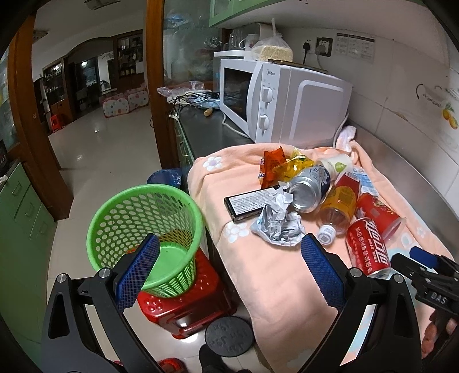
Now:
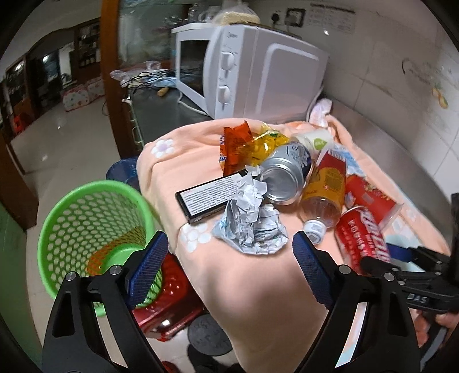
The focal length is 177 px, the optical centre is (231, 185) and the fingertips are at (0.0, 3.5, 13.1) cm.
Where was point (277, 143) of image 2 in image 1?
[305, 165]
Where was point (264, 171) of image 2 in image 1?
[292, 186]
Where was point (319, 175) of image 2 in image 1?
[335, 191]
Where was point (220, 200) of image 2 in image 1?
[258, 206]
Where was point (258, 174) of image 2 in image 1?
[288, 187]
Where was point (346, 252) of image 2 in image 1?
[353, 253]
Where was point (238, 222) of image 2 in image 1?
[270, 222]
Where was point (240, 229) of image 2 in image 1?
[271, 225]
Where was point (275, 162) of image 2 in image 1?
[300, 180]
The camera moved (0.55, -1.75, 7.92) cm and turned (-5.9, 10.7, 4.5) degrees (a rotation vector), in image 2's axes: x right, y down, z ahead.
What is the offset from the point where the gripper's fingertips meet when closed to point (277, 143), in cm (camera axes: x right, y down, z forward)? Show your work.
Same point in image 1: (305, 165)
Lens distortion: too large to triangulate
Depth ~ 26.0 cm
Right of the camera ~ 7.1 cm
Down from the camera ~ -6.5 cm
Offset = (right, down, depth) - fingertips = (7.1, -6.5, 26.0) - (0.0, 3.5, 13.1) = (7.1, -10.0, 12.9) cm
Is that point where the fingertips would close? no
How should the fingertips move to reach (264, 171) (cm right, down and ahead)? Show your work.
Same point in image 1: (292, 186)
Lens distortion: small
With the camera's turn undone = (292, 186) rotated by (5.9, -10.7, -4.5) degrees = (256, 165)
Shift in x = 256 - 264 = -8 px, too small to triangulate
Depth ~ 21.3 cm
Right of the camera = (x - centre x) * depth / focal length = (264 - 231) * 21.3 / 177 = 4.0 cm
Down from the camera = (y - centre y) * depth / focal length = (171 - 185) * 21.3 / 177 = -1.7 cm
Offset = (right, down, depth) - fingertips = (4.0, -1.7, 21.3) - (0.0, 3.5, 13.1) = (4.0, -5.2, 8.2) cm
Is that point where the fingertips would close? no
